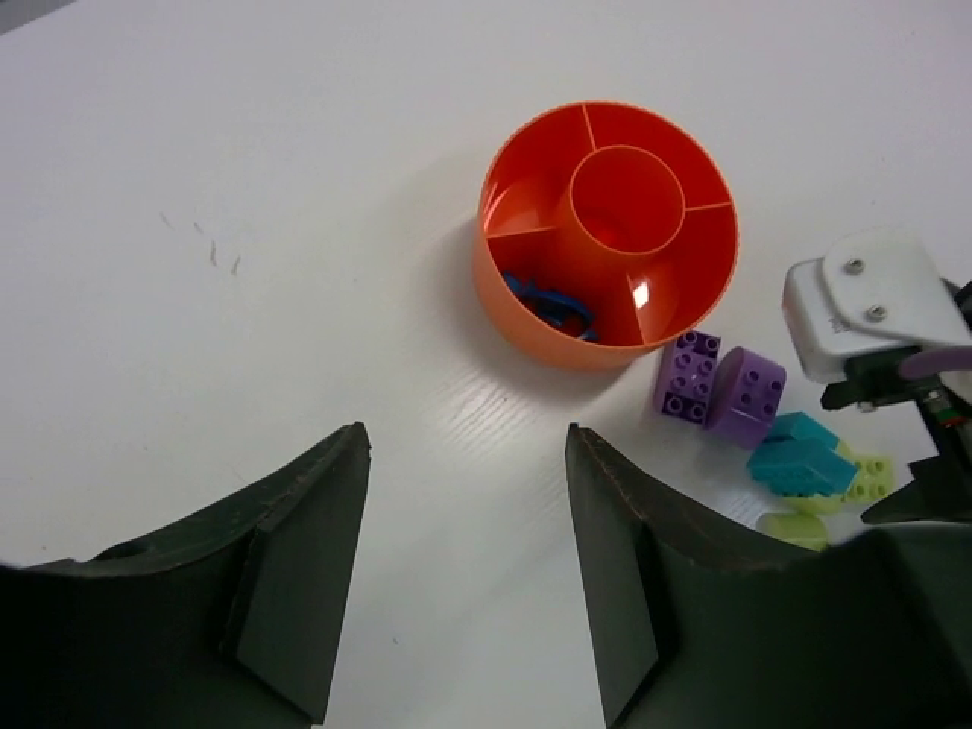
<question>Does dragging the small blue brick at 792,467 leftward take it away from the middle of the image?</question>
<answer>no</answer>
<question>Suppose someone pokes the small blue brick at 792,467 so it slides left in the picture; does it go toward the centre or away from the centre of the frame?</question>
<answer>toward the centre</answer>
